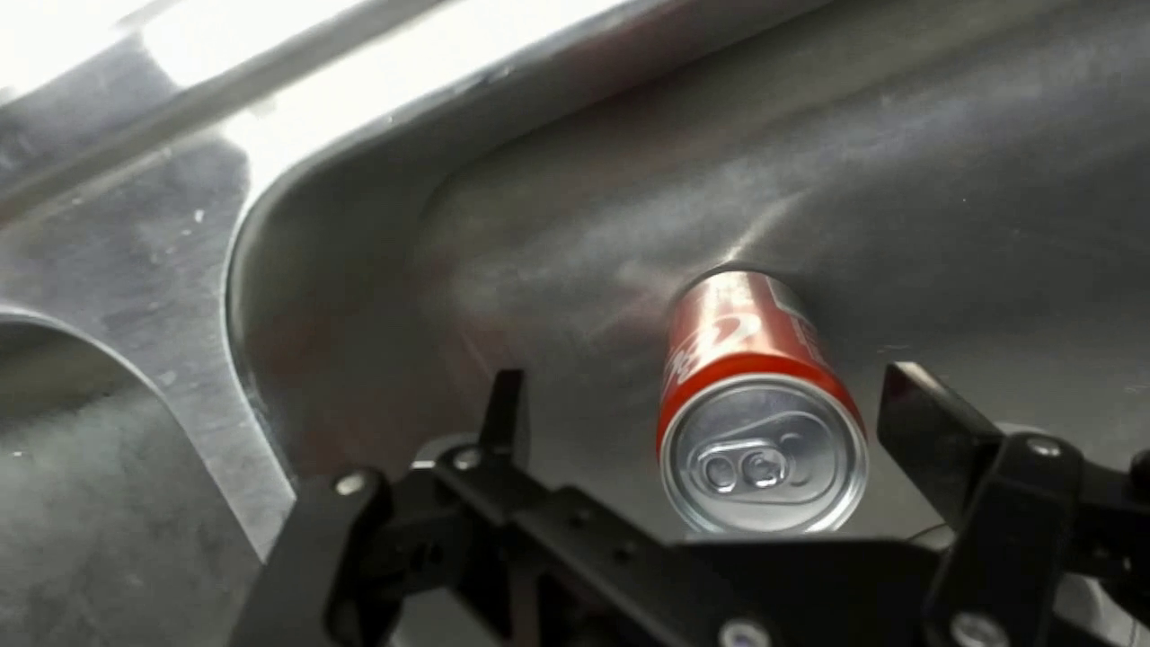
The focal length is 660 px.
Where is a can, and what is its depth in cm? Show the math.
Pixel: (760, 441)
Edges: (661, 402), (853, 402)
Apparent size = 853 - 661 = 192 px
Real size: about 5.0 cm
Distance from the camera = focal length * real size / apparent size = 660 * 5.0 / 192 = 17.2 cm
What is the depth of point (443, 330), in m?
0.271
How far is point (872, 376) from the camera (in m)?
0.269
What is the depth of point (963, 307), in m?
0.254
